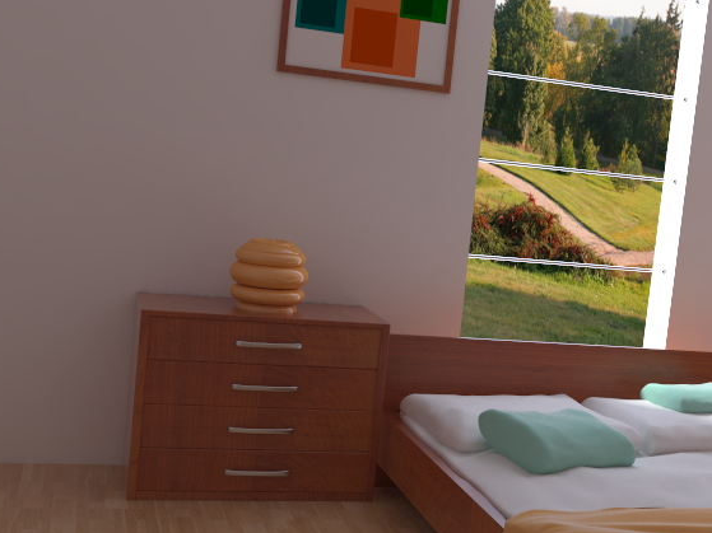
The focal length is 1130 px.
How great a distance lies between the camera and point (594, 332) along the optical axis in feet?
21.9

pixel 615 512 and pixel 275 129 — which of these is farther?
pixel 275 129

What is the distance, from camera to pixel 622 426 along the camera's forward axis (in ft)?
12.0

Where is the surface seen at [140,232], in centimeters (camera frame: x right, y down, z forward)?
(-74, -12, 402)

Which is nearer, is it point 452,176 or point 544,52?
point 452,176

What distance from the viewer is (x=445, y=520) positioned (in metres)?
3.26

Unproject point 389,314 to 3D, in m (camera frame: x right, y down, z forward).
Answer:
(0.13, 0.18, 4.25)

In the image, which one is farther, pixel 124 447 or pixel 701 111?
pixel 701 111

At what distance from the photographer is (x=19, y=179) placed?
3.91 m

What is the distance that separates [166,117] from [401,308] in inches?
43.1

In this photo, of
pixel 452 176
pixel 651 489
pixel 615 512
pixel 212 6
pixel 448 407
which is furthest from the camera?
pixel 452 176

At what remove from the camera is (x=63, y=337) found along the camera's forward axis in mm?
4003

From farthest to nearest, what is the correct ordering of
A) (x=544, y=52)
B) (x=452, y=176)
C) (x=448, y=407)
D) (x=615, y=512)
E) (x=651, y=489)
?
(x=544, y=52) → (x=452, y=176) → (x=448, y=407) → (x=651, y=489) → (x=615, y=512)

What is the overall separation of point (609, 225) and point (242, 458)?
11.5 feet

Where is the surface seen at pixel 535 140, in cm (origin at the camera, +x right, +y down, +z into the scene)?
(104, -73, 650)

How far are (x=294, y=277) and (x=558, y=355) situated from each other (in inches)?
41.4

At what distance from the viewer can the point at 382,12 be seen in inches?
162

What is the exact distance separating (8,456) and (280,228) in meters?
1.22

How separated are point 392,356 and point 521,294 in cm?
272

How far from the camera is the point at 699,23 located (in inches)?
175

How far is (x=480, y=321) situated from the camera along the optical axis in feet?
21.5

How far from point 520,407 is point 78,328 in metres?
1.54

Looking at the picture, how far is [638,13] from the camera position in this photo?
649cm
